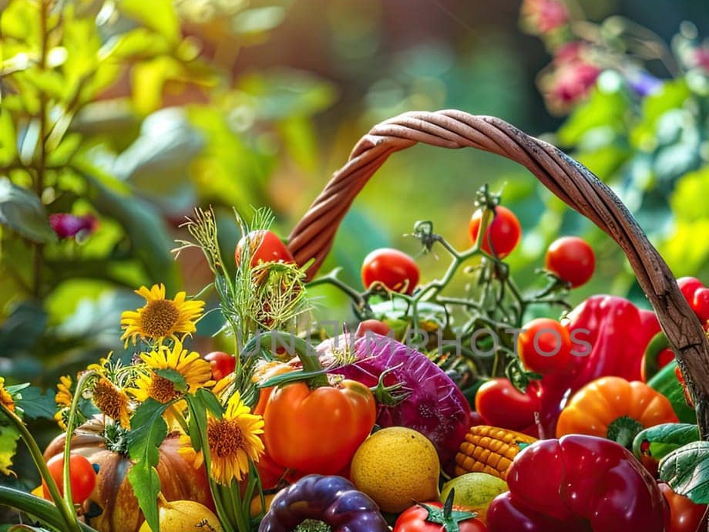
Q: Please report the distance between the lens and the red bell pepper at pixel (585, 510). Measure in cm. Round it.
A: 93 centimeters
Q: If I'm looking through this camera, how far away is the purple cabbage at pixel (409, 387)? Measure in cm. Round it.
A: 110 centimeters
